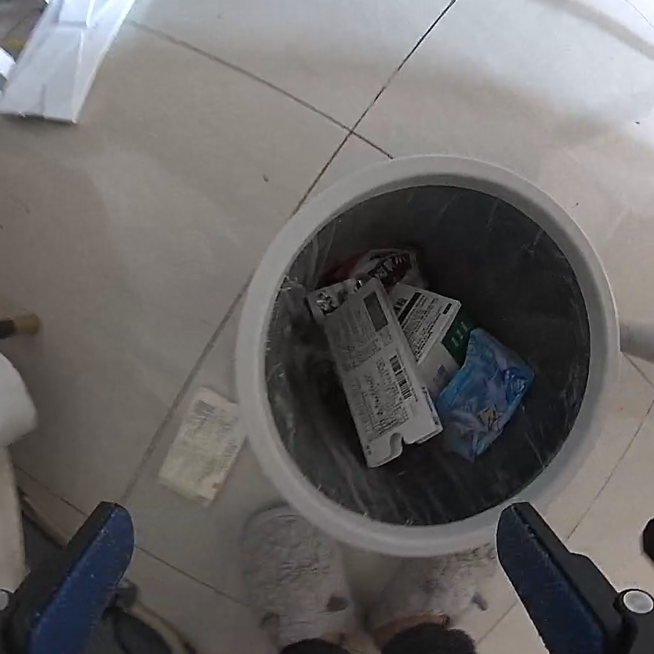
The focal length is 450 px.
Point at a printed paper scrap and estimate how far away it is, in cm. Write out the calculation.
Position in the image: (206, 446)
Edges: (176, 434), (236, 460)
Apparent size = √((236 − 176)² + (460 − 434)²) = 65 px
Actual size ≈ 8.1 cm
Depth = focal length × actual size ÷ apparent size = 450 × 8.1 ÷ 65 = 56.1 cm
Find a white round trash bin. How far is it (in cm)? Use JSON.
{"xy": [596, 287], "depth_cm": 25.1}
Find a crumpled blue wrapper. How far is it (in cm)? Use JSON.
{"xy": [486, 394], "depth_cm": 35.5}
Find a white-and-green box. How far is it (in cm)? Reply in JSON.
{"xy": [438, 328], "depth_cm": 36.3}
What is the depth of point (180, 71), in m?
0.452
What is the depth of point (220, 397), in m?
0.527
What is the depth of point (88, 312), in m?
0.501
